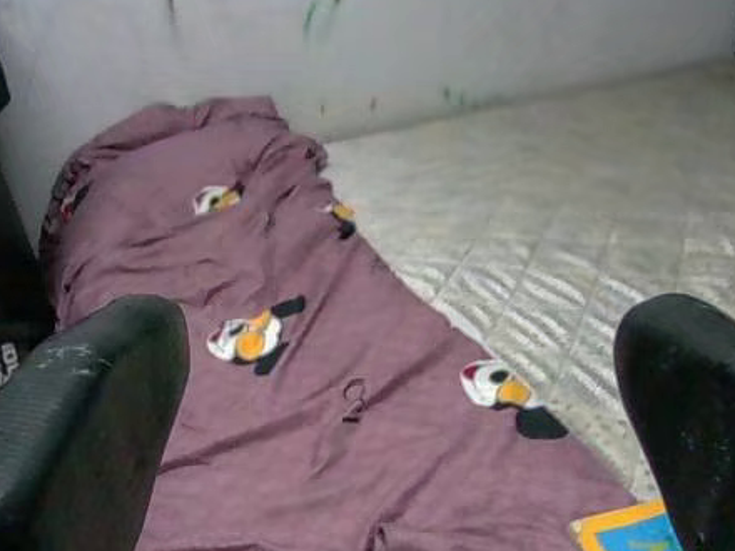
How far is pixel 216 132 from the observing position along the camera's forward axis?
50.09 inches

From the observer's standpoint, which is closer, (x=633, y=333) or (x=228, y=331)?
(x=633, y=333)

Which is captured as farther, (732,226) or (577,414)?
(732,226)

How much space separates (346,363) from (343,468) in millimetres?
154

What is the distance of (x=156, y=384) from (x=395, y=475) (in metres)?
0.506

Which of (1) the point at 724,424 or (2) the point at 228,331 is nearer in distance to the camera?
(1) the point at 724,424

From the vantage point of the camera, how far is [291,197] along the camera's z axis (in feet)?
3.634

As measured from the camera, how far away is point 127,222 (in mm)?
1050

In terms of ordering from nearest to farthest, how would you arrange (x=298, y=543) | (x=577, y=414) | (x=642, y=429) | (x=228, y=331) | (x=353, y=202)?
(x=642, y=429)
(x=298, y=543)
(x=577, y=414)
(x=228, y=331)
(x=353, y=202)

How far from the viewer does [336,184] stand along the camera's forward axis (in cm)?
123.8

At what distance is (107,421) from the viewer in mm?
71

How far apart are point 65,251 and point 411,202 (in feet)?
1.816

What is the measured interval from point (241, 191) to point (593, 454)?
30.34 inches

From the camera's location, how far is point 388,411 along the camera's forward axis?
2.101 ft

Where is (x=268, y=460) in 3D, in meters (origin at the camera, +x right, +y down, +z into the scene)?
(-0.089, 0.165, 0.605)

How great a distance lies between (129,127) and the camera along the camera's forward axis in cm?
126.4

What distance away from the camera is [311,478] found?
577mm

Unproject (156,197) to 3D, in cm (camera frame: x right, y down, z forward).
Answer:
(-34.5, -12.6, 111.5)

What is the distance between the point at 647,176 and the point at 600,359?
54.6 cm

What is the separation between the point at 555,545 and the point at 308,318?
1.349 ft

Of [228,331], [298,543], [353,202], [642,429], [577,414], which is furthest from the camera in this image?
[353,202]

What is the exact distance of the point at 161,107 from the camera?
1300mm

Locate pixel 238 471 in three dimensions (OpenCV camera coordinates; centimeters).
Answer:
(-11.5, 17.4, 59.9)
